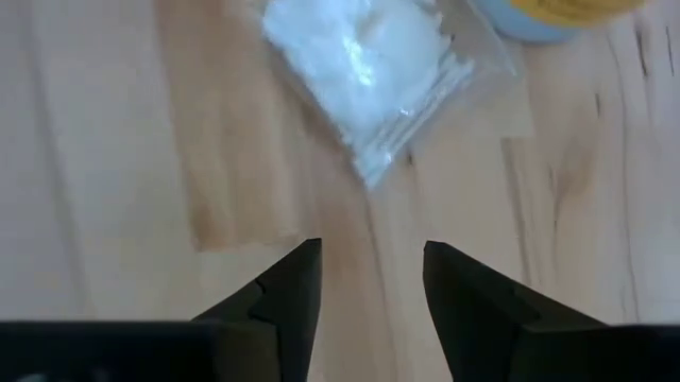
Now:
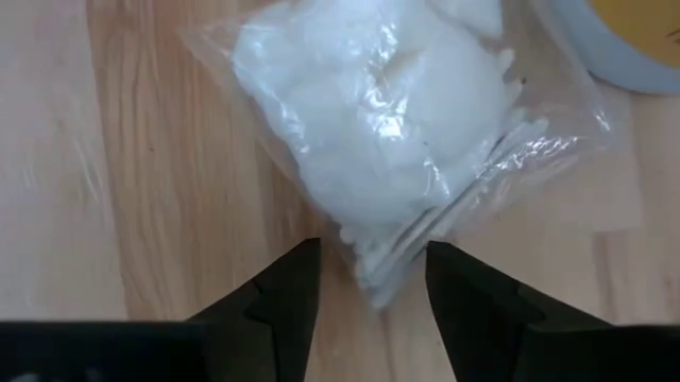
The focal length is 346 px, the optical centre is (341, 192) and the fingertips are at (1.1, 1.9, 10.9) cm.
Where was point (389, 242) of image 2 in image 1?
[375, 142]
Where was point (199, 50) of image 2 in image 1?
[241, 15]
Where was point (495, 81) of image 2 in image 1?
[432, 34]
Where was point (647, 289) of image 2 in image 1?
[537, 178]
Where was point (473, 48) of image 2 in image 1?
[417, 11]
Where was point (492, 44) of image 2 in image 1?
[429, 8]
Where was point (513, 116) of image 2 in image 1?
[447, 58]
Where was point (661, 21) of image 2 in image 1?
out of view
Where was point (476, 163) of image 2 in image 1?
[424, 90]
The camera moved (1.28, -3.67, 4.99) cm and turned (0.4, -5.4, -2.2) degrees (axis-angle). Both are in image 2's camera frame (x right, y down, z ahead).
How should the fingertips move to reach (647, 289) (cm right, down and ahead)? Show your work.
Same point in image 1: (537, 178)
Lens distortion: small
With the camera's turn undone = (537, 178) rotated by (-0.4, 5.4, 2.2) degrees = (583, 188)
Shift in y = 188 - 289 = -101 px
Pixels from centre = 188 - 192 = -4 px
Depth = (focal length × move down - pixels from centre × move ahead) / shift = (346 × (-3.67) - (-4) × 4.99) / (-101) = (-1269.82 - (-19.96)) / (-101) = -1249.86 / (-101) = 12.4 cm
Right of the camera = (x - centre x) × depth / focal length = (647 - 341) × 12.4 / 346 = 11.0 cm
Down from the camera = (y - centre y) × depth / focal length = (289 - 192) × 12.4 / 346 = 3.5 cm
From the fingertips = (right, down, depth) - fingertips = (11.0, 3.5, 12.4) - (1.1, 1.9, 10.9) = (9.9, 1.6, 1.5) cm
Would closing now pinch that exact spot? no
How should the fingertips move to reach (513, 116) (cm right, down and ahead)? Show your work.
Same point in image 1: (447, 58)
Lens distortion: small
With the camera's turn undone = (447, 58) rotated by (-0.4, 5.4, 2.2) degrees = (489, 61)
Shift in y = 61 - 116 = -55 px
Pixels from centre = 61 - 192 = -131 px
Depth = (focal length × move down - pixels from centre × move ahead) / shift = (346 × (-3.67) - (-131) × 4.99) / (-55) = (-1269.82 - (-653.69)) / (-55) = -616.13 / (-55) = 11.2 cm
Right of the camera = (x - centre x) × depth / focal length = (513 - 341) × 11.2 / 346 = 5.6 cm
Down from the camera = (y - centre y) × depth / focal length = (116 - 192) × 11.2 / 346 = -2.5 cm
From the fingertips = (right, down, depth) - fingertips = (5.6, -2.5, 11.2) - (1.1, 1.9, 10.9) = (4.5, -4.4, 0.3) cm
Would closing now pinch that exact spot? no
